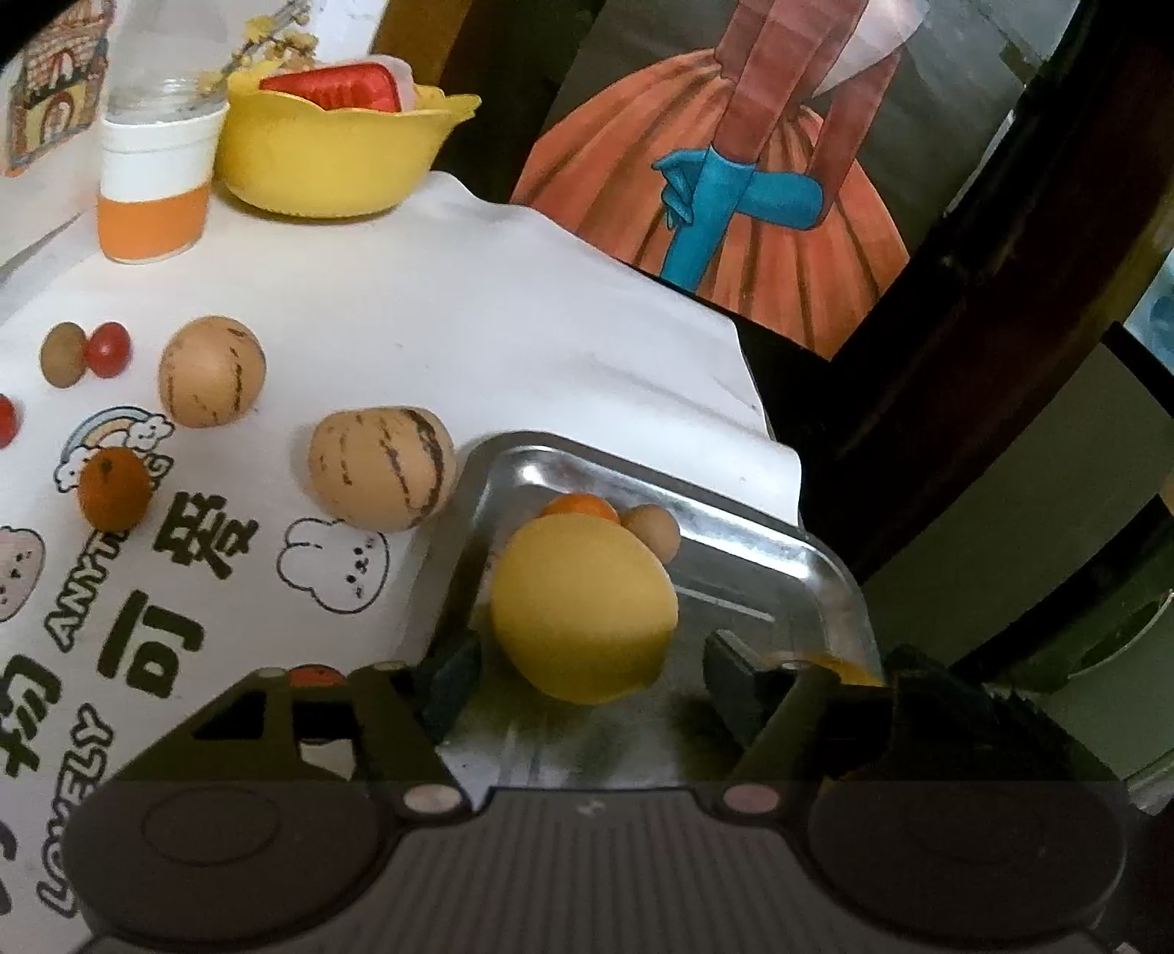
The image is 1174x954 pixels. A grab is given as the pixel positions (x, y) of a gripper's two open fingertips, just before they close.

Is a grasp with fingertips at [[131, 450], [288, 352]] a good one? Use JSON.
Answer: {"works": true}

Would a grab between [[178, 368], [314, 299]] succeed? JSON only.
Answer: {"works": false, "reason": "finger_hits_object"}

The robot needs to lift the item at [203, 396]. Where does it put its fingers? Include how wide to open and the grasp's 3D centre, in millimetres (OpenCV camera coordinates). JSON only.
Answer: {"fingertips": [[145, 374], [281, 412]], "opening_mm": 72, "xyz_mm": [-157, -48, 179]}

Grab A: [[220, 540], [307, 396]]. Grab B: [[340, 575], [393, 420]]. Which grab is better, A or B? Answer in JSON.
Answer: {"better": "B", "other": "misses"}

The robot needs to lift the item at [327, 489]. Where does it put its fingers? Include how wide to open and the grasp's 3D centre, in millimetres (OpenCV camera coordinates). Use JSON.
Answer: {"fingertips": [[279, 438], [481, 533]], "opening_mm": 84, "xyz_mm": [-77, -9, 183]}

